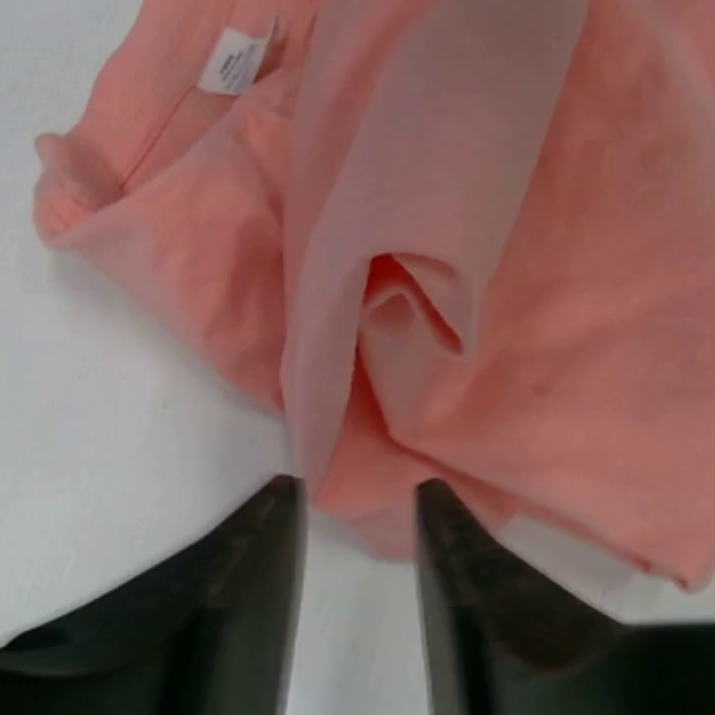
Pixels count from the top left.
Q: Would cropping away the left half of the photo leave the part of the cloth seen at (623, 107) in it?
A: yes
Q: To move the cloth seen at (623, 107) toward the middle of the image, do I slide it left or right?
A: left
